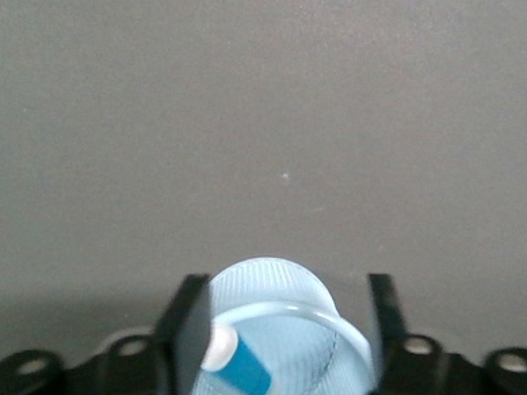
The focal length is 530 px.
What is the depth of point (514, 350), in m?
0.112
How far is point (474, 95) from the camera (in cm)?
30.1
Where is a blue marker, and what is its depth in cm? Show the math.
Pixel: (230, 360)
Endpoints: (226, 383), (249, 346)
Size in the image = √((249 − 226)² + (383 − 346)²) = 44 px
Actual size ≈ 1.5 cm
Depth = focal length × actual size / size in the image = 530 × 1.5 / 44 = 18.1 cm
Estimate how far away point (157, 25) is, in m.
0.276
